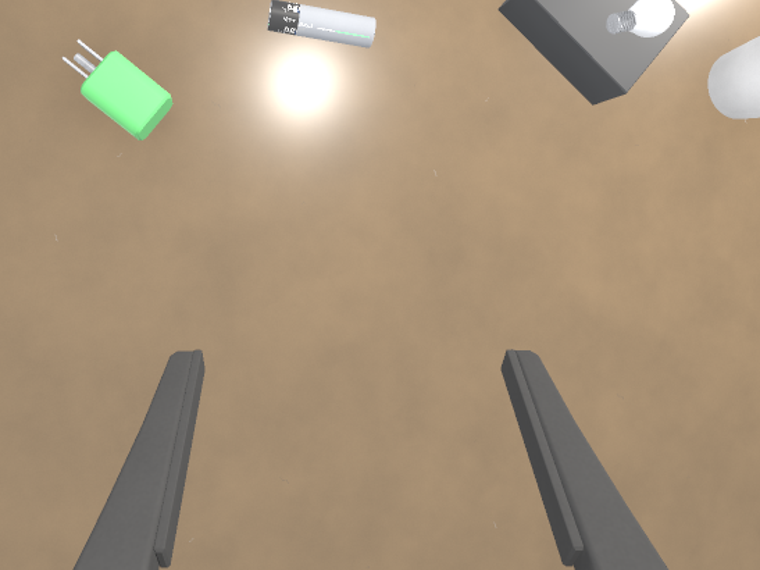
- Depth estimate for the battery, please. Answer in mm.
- Around 354 mm
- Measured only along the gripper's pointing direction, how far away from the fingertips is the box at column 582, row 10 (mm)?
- Around 281 mm
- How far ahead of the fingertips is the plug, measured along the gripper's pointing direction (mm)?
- Around 215 mm
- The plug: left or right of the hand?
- Left
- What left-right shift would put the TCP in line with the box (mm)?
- Right 159 mm
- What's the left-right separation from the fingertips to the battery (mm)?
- Left 4 mm
